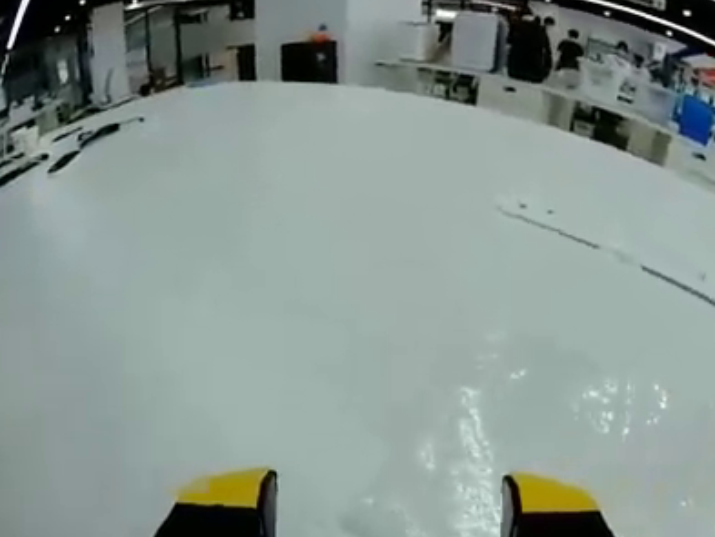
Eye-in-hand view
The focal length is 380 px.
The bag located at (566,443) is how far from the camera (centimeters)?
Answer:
About 17.7cm
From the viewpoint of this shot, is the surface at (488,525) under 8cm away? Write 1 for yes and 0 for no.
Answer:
0
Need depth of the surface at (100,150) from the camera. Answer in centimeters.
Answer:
About 68.4cm
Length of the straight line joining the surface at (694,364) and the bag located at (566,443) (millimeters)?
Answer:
About 159mm
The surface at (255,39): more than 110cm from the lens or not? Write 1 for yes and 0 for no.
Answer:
1
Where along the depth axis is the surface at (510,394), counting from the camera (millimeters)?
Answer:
About 209mm
